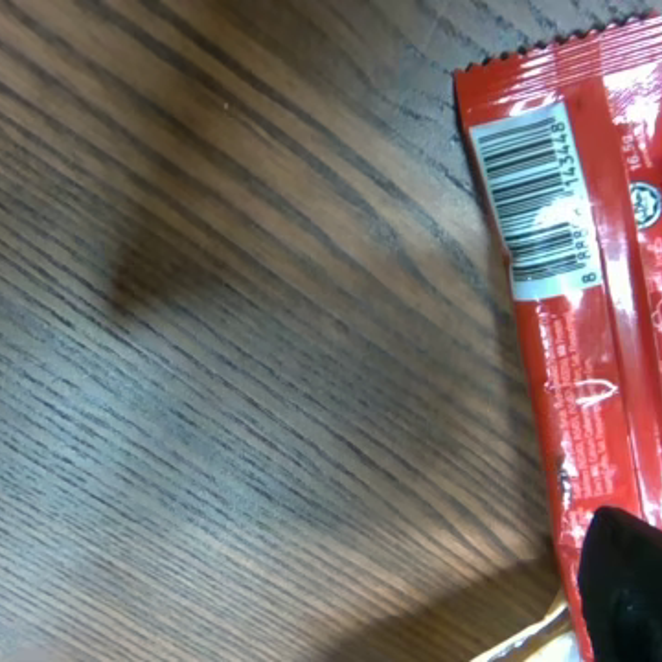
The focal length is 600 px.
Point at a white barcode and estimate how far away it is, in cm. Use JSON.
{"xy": [523, 146], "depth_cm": 10.4}
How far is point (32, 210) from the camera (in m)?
0.120
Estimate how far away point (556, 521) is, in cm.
12.6
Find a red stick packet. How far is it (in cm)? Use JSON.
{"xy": [565, 103], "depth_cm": 10.1}
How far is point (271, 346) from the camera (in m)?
0.126
